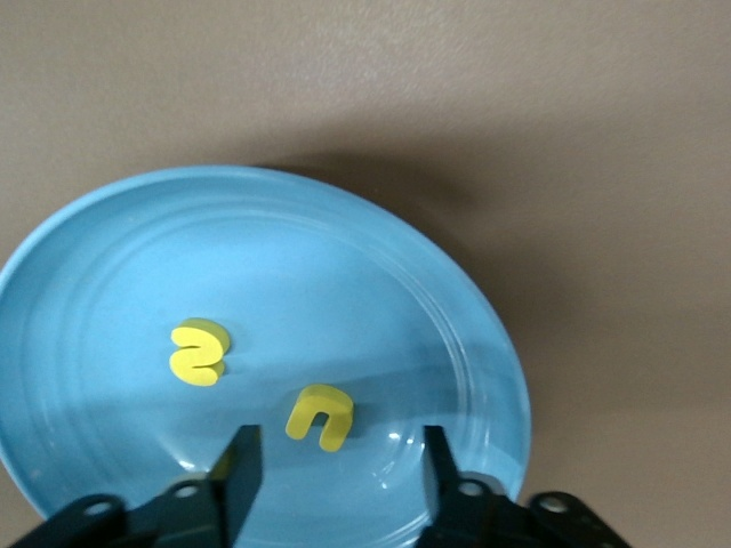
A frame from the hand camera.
How far away is the blue plate @ <457, 331> from the hand's fingertips?
It's 6.2 cm.

